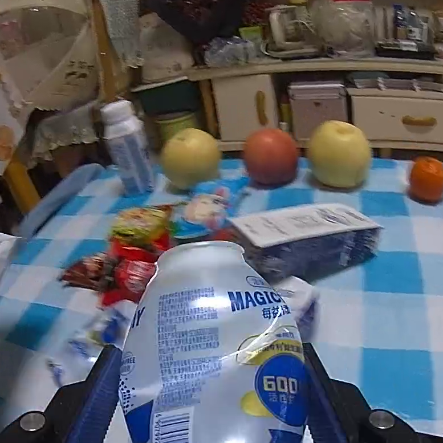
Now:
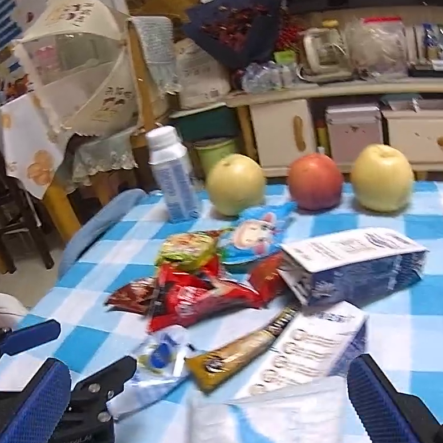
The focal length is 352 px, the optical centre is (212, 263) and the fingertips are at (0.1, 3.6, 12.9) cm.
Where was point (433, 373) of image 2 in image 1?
[384, 351]
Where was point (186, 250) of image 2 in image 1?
[137, 224]
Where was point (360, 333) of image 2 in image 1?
[310, 309]
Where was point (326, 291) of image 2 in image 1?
[275, 266]
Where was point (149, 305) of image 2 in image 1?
[101, 281]
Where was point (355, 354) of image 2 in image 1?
[301, 330]
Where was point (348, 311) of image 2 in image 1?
[297, 286]
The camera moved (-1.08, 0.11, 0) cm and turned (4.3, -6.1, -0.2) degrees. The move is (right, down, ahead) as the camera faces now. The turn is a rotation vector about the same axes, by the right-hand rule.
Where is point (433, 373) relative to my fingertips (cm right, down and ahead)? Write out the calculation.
In image 1: (384, 351)
Lens distortion: too large to triangulate
Depth ≈ 20.8 cm
Right of the camera ≈ 15.9 cm
Down from the camera ≈ 7.9 cm
Offset = (right, down, depth) − fingertips = (15.9, 7.9, 20.8) − (0.1, 3.6, 12.9) = (15.8, 4.3, 7.9) cm
Between the fingers? no
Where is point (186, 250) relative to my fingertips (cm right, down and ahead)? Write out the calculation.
In image 1: (137, 224)
Lens distortion: small
Without the rotation = (137, 224) rotated by (-4.3, 6.1, 0.2) degrees = (176, 251)
Shift in x = 176 − 186 = -10 px
Pixels from centre = 176 − 212 = -36 px
Depth = (focal length × move right − pixels from centre × move ahead) ÷ shift = (352 × (-1.08) − (-36) × 0) ÷ (-10) = (-380.16 − 0) ÷ (-10) = -380.16 ÷ (-10) = 38.0 cm
Right of the camera = (x − centre x) × depth ÷ focal length = (186 − 212) × 38.0 ÷ 352 = -2.8 cm
Down from the camera = (y − centre y) × depth ÷ focal length = (250 − 263) × 38.0 ÷ 352 = -1.4 cm
Offset = (right, down, depth) − fingertips = (-2.8, -1.4, 38.0) − (0.1, 3.6, 12.9) = (-2.9, -5.0, 25.1) cm
Between the fingers? no
